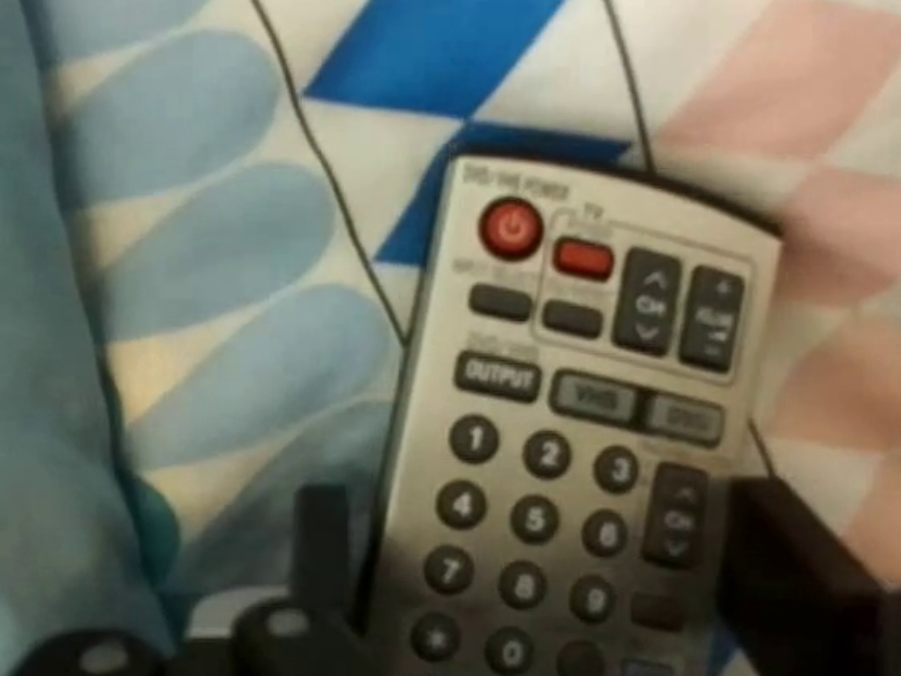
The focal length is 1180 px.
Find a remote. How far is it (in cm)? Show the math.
Pixel: (598, 281)
Edges: (388, 451), (724, 510)
Size in pixels = √((724 - 388)² + (510 - 451)²) = 341 px
Actual size ≈ 4.7 cm
Depth = focal length · actual size / size in pixels = 1180 · 4.7 / 341 = 16.3 cm
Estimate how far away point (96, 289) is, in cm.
16.0
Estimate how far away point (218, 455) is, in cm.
16.8
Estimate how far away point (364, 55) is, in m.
0.162
